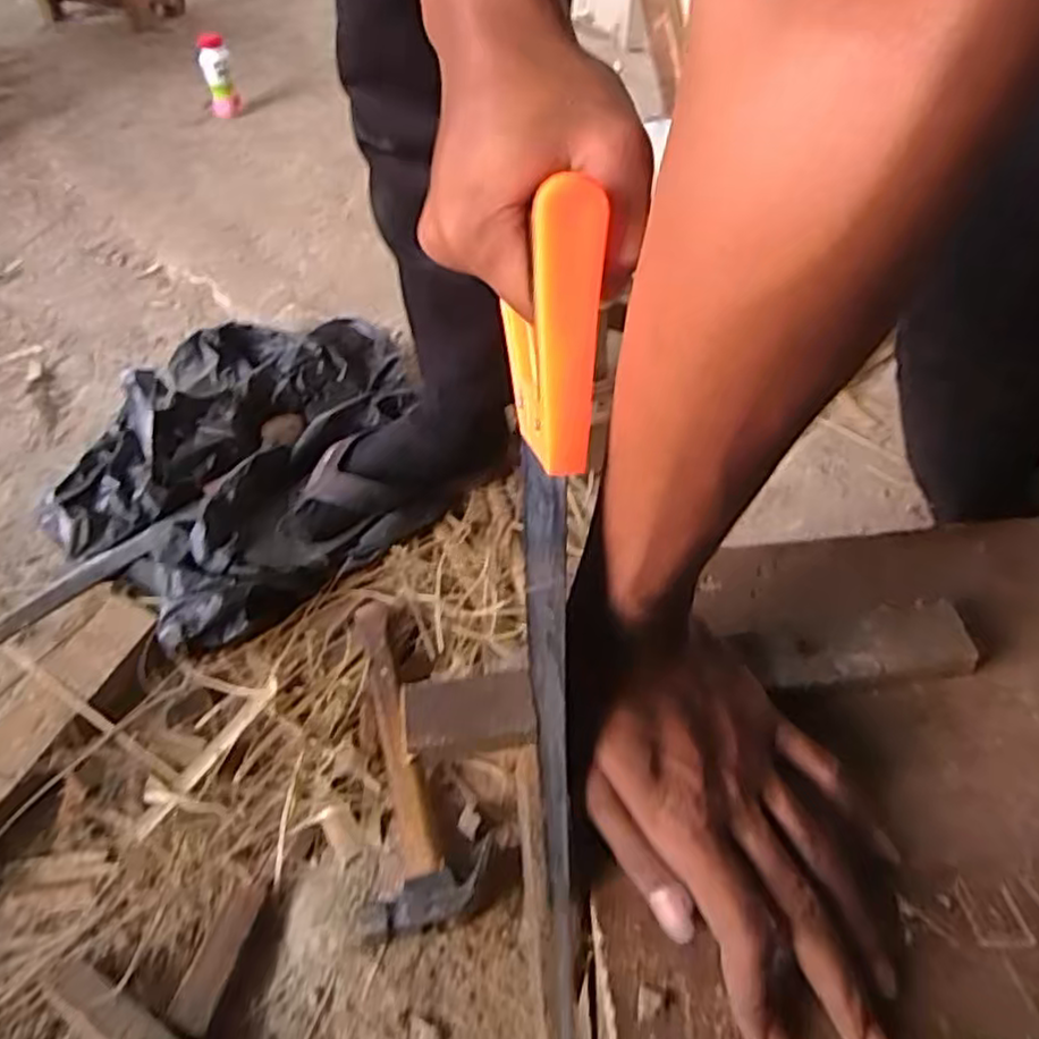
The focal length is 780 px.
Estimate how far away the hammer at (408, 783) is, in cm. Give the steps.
Opposite edges: (381, 602), (386, 942)
True size parallel to the image plane ≈ 25.0 cm
Apparent size = √((386 − 381)² + (942 − 602)²) = 340 px
Depth = focal length × true size / apparent size = 780 × 25.0 / 340 = 57.4 cm
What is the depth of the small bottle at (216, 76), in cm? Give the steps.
Opposite edges: (206, 32), (228, 119)
True size parallel to the image plane ≈ 16.9 cm
Apparent size = √((228 − 206)² + (119 − 32)²) = 90 px
Depth = focal length × true size / apparent size = 780 × 16.9 / 90 = 146.5 cm
